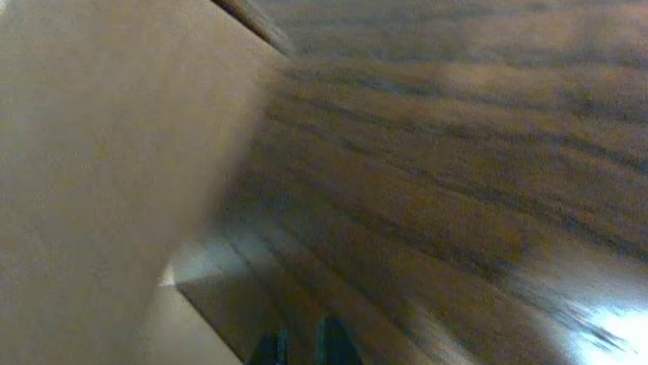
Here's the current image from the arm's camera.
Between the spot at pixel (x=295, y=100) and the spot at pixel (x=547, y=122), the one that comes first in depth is the spot at pixel (x=547, y=122).
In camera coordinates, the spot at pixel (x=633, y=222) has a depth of 0.064 m.
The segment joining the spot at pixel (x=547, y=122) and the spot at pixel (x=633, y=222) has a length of 0.018 m.
